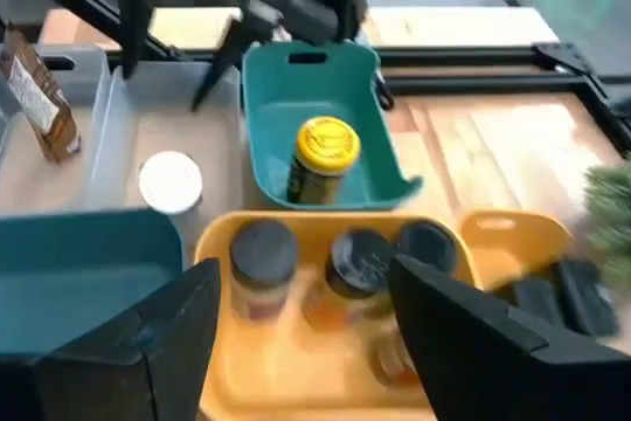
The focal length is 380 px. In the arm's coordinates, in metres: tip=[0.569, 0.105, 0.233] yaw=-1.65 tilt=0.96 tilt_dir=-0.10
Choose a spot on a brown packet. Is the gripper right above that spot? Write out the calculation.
Brown packet: at (33, 99)
Where the gripper would land: (271, 400)
Gap right in the image ≈ -0.214 m
Gap up in the image ≈ 0.224 m
Image right, in the arm's axes = (cos(yaw), sin(yaw)) = (cos(-1.65), sin(-1.65)) = (-0.079, -0.997)
Image up, in the arm's axes = (-sin(yaw), cos(yaw)) = (0.997, -0.079)
Move = gap right × image right + gap up × image up = -0.214 × (-0.079, -0.997) + 0.224 × (0.997, -0.079) = (0.240, 0.196) m
Goal = tip + move = (0.569, 0.105) + (0.240, 0.196) = (0.809, 0.301) m
Length of the move = √(0.240² + 0.196²) = 0.310 m
Lined up (within 0.02 m)? 0.310 ≥ 0.02, so no
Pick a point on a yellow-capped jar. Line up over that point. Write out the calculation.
Yellow-capped jar: at (321, 152)
Where the gripper would land: (271, 400)
Gap right in the image ≈ 0.034 m
Gap up in the image ≈ 0.154 m
Image right, in the arm's axes = (cos(yaw), sin(yaw)) = (cos(-1.65), sin(-1.65)) = (-0.079, -0.997)
Image up, in the arm's axes = (-sin(yaw), cos(yaw)) = (0.997, -0.079)
Move = gap right × image right + gap up × image up = 0.034 × (-0.079, -0.997) + 0.154 × (0.997, -0.079) = (0.151, -0.046) m
Goal = tip + move = (0.569, 0.105) + (0.151, -0.046) = (0.720, 0.059) m
Length of the move = √(0.151² + (-0.046)²) = 0.158 m
Already lined up (within 0.02 m)? 0.158 ≥ 0.02, so no
